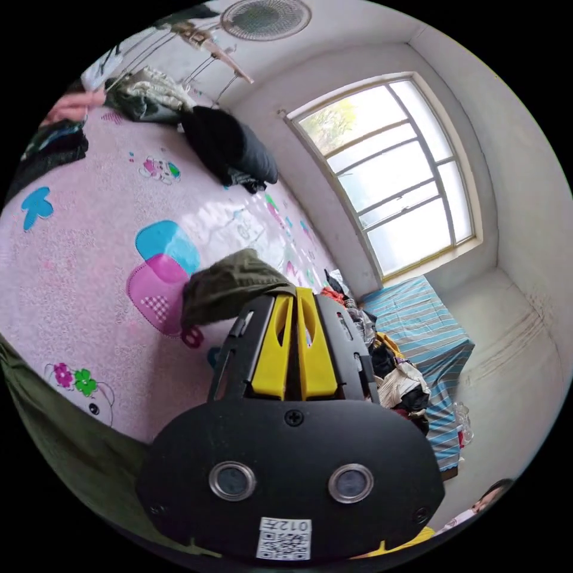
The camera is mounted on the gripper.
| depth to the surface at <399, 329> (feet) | 5.1 |
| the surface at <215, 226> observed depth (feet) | 1.4 |
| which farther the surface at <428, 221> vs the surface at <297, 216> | surface at <428, 221> |
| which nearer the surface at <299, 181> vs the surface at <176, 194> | surface at <176, 194> |
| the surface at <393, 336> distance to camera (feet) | 5.0 |
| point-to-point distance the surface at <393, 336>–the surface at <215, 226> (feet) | 6.0 |
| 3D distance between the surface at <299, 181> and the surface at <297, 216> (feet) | 2.2 |
